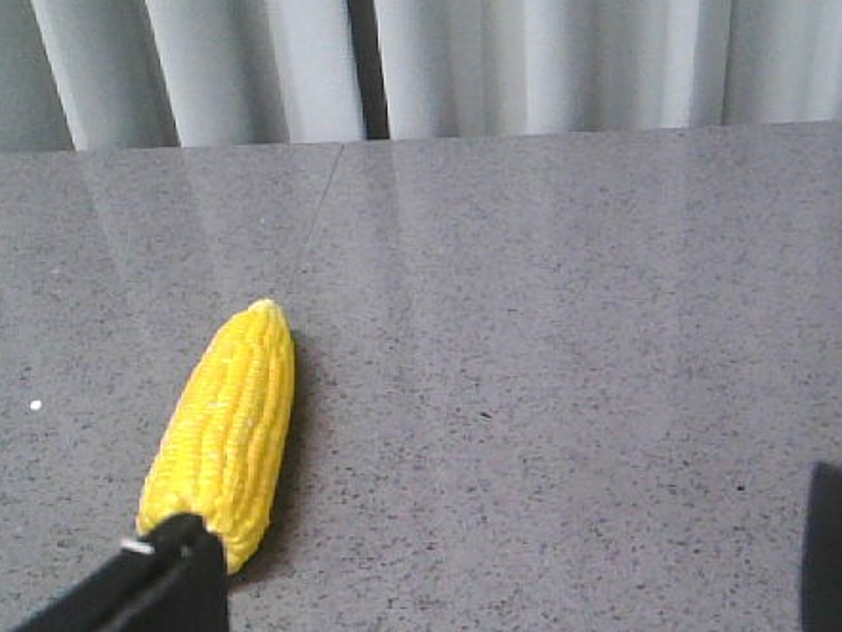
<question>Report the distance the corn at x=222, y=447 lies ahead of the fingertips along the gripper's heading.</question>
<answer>23.7 cm more.</answer>
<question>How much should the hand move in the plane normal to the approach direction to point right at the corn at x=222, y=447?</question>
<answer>Shift 11.7 cm left and 11.2 cm down.</answer>
